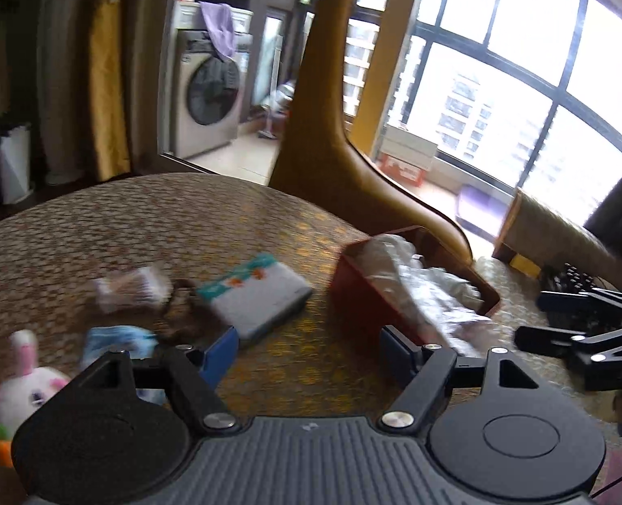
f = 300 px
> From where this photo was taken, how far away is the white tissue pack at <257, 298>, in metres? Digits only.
0.33
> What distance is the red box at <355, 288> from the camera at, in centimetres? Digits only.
35
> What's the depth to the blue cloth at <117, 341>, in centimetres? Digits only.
25
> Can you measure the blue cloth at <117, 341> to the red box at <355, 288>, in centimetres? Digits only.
27
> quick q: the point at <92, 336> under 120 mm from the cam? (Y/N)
N
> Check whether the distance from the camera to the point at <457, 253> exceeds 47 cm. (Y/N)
Y
